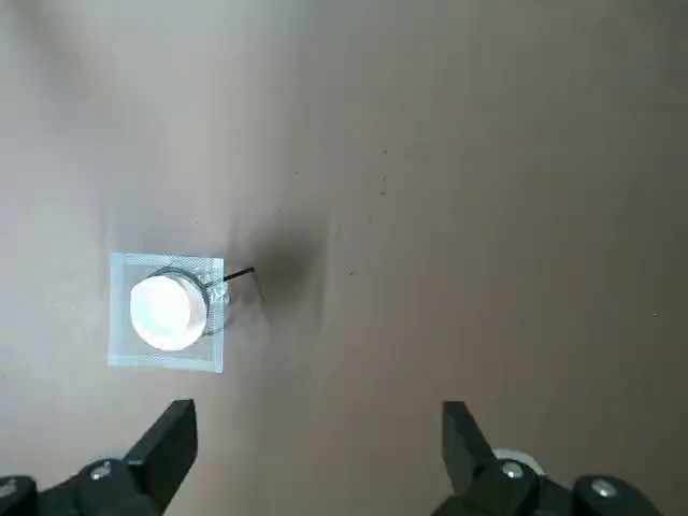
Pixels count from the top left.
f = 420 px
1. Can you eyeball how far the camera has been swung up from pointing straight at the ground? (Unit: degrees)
4
